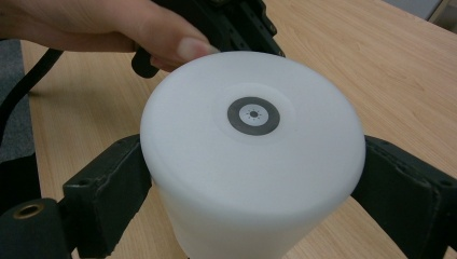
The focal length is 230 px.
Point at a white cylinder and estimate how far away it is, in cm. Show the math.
Location: (252, 140)
Endpoints: (160, 190), (353, 112)
Size in pixels = √((353 - 160)² + (190 - 112)²) = 208 px
Physical size ≈ 6.9 cm
Depth = focal length · physical size / size in pixels = 230 · 6.9 / 208 = 7.6 cm
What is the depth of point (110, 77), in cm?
27.9
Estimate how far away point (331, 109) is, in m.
0.081
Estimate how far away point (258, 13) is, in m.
0.165
